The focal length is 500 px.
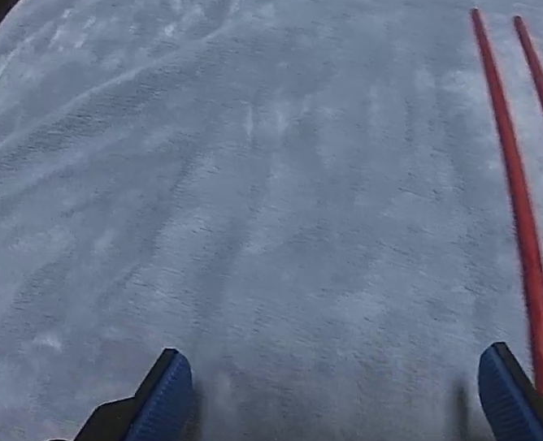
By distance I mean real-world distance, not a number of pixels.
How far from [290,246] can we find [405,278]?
3.9 centimetres

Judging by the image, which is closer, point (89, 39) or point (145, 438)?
point (145, 438)

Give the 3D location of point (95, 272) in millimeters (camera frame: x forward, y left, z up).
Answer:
(168, 62, -18)

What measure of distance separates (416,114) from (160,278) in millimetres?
116

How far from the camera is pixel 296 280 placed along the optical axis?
0.519 ft

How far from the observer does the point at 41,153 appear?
0.20 meters

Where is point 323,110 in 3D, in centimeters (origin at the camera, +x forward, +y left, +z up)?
(19.7, -2.0, 4.4)

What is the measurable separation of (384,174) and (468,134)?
0.04m

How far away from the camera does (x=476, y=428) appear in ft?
0.41

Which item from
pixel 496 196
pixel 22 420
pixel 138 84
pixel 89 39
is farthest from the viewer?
pixel 89 39

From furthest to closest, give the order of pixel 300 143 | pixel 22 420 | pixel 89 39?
pixel 89 39 > pixel 300 143 > pixel 22 420

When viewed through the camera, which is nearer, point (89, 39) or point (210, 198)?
point (210, 198)

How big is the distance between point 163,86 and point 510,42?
0.17 meters

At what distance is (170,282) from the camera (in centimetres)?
16.3

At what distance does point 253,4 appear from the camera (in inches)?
9.68

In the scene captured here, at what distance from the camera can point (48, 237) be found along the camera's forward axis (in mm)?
179

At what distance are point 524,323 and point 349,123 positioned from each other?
3.96 inches

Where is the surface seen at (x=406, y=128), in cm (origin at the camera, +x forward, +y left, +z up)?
(18.8, -5.2, 3.6)

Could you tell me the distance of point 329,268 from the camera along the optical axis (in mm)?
159

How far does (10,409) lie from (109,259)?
0.06m

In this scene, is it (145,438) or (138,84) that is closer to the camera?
(145,438)

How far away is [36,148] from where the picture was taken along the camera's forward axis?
205 mm

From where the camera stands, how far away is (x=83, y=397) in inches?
5.69
